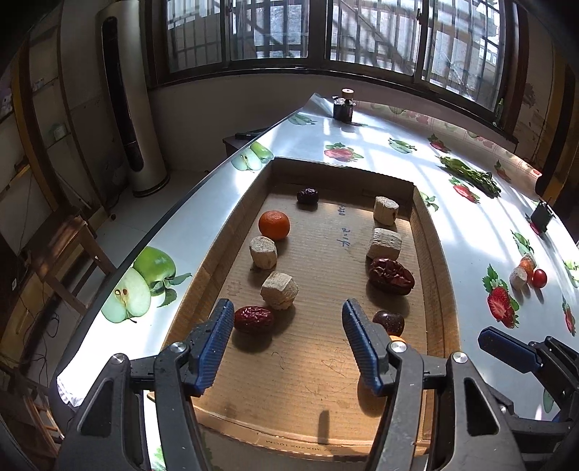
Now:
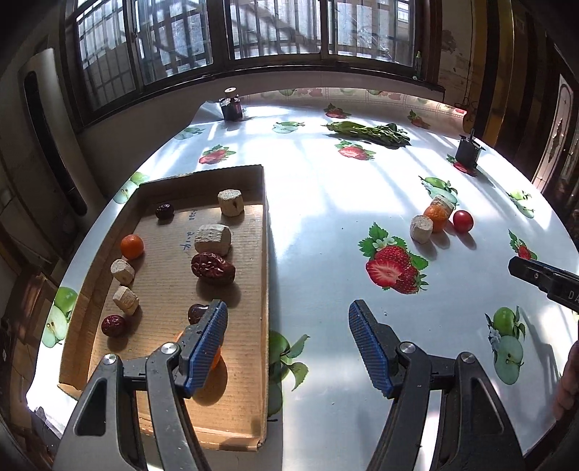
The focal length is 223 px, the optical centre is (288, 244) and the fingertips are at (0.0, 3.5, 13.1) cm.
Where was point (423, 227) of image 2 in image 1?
[522, 277]
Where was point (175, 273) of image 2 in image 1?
[335, 270]
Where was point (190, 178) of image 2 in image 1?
[339, 170]
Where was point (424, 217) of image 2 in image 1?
[522, 269]
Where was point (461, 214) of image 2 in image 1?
[540, 273]
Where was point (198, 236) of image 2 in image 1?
[378, 238]
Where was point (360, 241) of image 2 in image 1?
[483, 278]
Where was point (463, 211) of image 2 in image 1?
[541, 270]
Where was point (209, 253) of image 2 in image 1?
[393, 260]
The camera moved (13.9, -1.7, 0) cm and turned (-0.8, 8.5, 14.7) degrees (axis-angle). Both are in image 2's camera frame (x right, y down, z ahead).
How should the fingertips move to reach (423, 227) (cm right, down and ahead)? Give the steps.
Same point in image 1: (522, 277)
Lens distortion: too large to triangulate
Depth: about 21.6 cm
Right of the camera: about 15.1 cm
Down from the camera: about -1.8 cm
From the fingertips = (right, down, depth) - fingertips = (15.1, -1.8, 21.6) - (0.0, 3.5, 13.1) = (15.1, -5.3, 8.5) cm
Is that point where the fingertips would close? no
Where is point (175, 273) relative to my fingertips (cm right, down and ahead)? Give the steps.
Same point in image 1: (335, 270)
Lens distortion: too large to triangulate
Depth: about 21.2 cm
Right of the camera: about -11.9 cm
Down from the camera: about 3.1 cm
From the fingertips = (right, down, depth) - fingertips = (-11.9, 3.1, 21.2) - (0.0, 3.5, 13.1) = (-11.9, -0.4, 8.1) cm
Is that point where the fingertips would close? no
